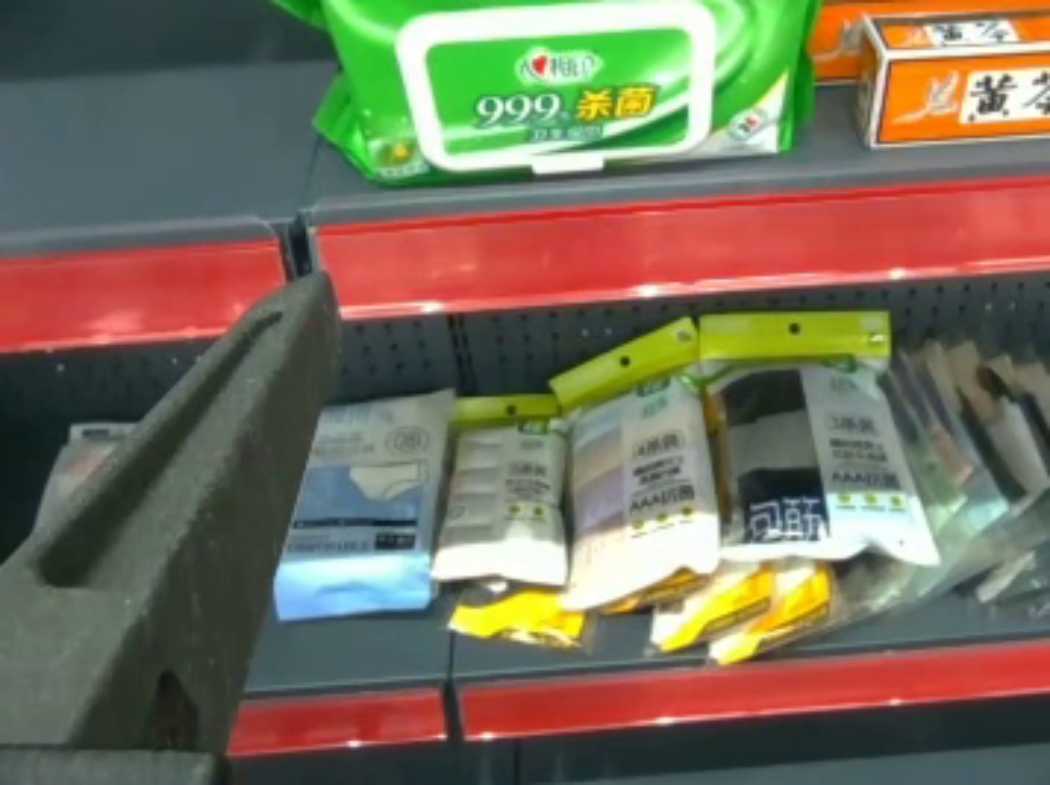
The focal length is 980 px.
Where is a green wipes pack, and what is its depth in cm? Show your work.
Location: (563, 22)
Endpoints: (335, 51), (818, 1)
Span in the image = sqrt((818 - 335)**2 + (51 - 1)**2) = 486 px
Actual span ~ 17.5 cm
Distance from the camera = focal length * actual span / span in the image = 980 * 17.5 / 486 = 35.3 cm
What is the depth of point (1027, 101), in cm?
40.9
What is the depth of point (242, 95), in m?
0.478
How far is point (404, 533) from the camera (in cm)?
72.8
